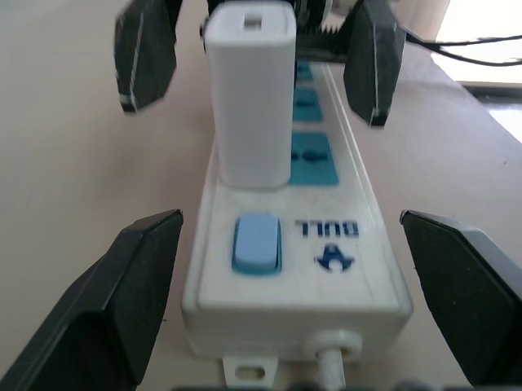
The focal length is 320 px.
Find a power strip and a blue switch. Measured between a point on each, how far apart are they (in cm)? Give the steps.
Power strip: at (338, 295), depth ≈ 7.6 cm
Blue switch: at (256, 257), depth ≈ 7.9 cm
Gap in the image plane ≈ 2.1 cm
Depth gap = 7.9 − 7.6 = 0.3 cm
Distance = √(gap in the image plane² + depth gap²) = √(2.1² + 0.3²) = 2.1 cm
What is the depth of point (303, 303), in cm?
7.4
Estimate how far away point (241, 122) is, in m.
0.089
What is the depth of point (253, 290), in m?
0.075
